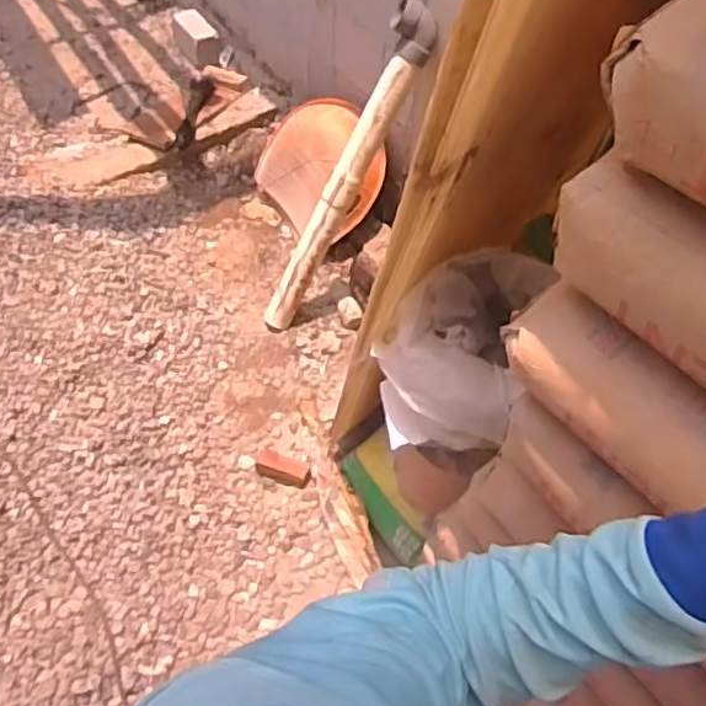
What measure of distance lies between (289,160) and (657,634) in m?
1.98

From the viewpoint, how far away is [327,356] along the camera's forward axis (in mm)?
1961

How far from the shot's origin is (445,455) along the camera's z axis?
49.46 inches

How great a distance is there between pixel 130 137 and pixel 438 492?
73.93 inches

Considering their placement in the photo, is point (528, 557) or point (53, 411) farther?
point (53, 411)

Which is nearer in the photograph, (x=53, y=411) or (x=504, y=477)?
(x=504, y=477)

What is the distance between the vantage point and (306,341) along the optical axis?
6.475 ft

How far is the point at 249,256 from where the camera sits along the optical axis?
2.20m

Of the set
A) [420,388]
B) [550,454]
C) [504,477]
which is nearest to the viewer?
[550,454]

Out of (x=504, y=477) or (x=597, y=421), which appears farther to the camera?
(x=504, y=477)

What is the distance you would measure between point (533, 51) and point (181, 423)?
51.19 inches

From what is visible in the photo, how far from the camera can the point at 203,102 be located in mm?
2606

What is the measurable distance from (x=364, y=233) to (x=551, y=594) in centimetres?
184.3

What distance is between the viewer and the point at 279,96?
103.75 inches

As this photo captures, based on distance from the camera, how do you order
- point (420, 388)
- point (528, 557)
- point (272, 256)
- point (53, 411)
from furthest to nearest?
point (272, 256)
point (53, 411)
point (420, 388)
point (528, 557)

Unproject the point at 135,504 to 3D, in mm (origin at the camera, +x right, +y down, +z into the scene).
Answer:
(-473, 330, 1553)

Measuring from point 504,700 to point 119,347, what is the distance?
1.55 m

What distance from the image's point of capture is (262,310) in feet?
6.68

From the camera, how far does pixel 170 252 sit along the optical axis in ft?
7.19

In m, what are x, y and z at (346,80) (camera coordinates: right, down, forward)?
(-0.021, -0.870, 2.184)

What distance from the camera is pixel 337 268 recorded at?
2.12 m

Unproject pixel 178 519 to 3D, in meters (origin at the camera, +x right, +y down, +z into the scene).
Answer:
(-0.387, 0.371, 1.587)

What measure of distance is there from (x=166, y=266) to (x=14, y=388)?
649 mm
